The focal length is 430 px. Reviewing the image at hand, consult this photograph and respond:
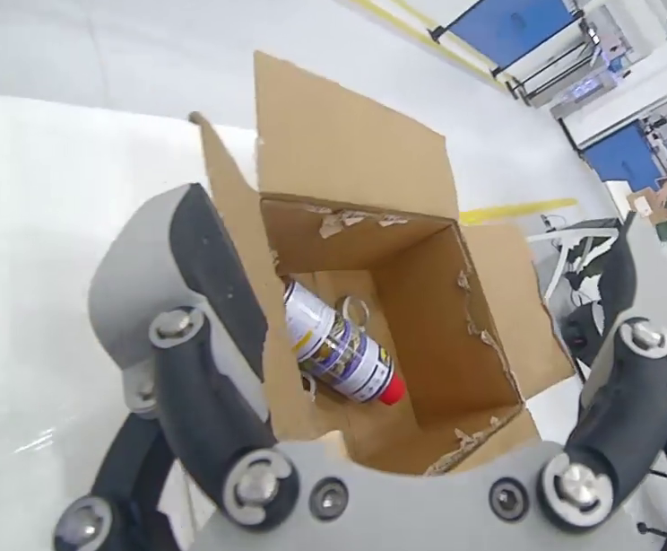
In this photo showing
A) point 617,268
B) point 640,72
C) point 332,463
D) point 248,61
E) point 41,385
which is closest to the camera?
point 332,463

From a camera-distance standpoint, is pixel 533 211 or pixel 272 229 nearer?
pixel 272 229

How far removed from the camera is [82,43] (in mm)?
1159

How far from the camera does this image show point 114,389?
0.383 m

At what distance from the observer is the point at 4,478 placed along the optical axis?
12.77 inches

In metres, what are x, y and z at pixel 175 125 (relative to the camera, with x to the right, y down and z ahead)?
(-0.182, -0.172, 0.507)

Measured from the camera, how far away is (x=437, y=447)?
43.8cm

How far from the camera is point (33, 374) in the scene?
1.159ft

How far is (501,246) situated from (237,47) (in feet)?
4.745

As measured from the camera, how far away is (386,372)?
0.492 m

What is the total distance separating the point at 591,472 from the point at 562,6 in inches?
178.30

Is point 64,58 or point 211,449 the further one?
point 64,58

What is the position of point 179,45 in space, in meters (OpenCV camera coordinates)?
(-0.513, -0.748, 1.394)

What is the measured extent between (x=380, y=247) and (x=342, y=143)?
16.9 cm

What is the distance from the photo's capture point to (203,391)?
0.251 feet

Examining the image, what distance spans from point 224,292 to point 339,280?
47.8 centimetres

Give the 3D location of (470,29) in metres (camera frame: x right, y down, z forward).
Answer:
(1.169, -2.162, 3.356)

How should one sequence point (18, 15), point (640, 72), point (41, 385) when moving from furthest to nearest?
1. point (640, 72)
2. point (18, 15)
3. point (41, 385)

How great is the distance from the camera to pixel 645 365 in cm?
7.3

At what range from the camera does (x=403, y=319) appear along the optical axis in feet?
1.913

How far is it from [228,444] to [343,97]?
397 mm

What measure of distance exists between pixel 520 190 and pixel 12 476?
3596mm

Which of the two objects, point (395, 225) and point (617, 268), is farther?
point (395, 225)
